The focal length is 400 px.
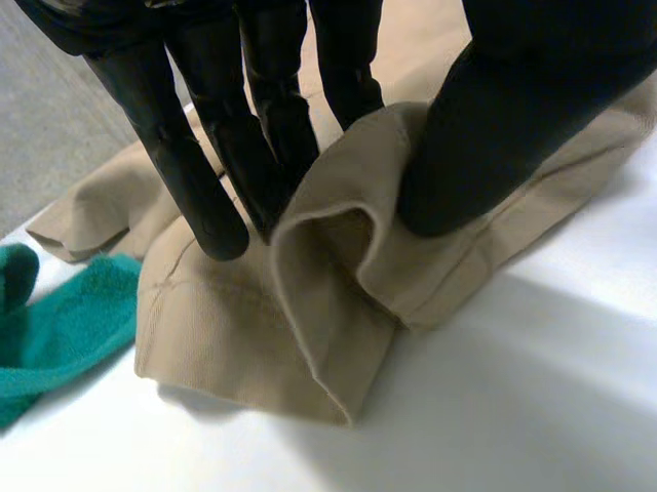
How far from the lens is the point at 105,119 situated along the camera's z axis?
64.1 centimetres

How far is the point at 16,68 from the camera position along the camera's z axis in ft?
1.85

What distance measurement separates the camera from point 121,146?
2.174 feet

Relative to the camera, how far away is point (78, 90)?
0.61m

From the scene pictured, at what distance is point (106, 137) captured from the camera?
0.65m

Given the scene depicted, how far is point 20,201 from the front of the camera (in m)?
0.60

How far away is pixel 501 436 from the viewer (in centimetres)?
14.8
